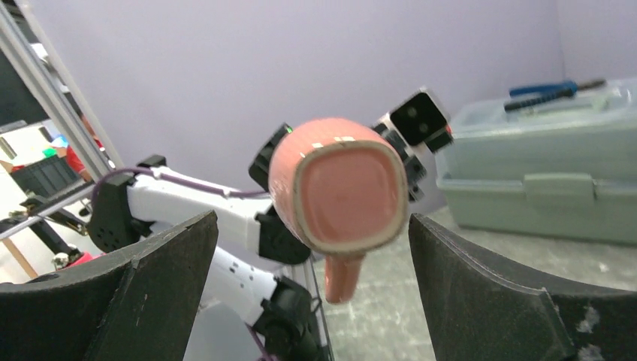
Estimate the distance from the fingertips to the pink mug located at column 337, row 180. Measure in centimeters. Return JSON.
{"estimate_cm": 4.0}
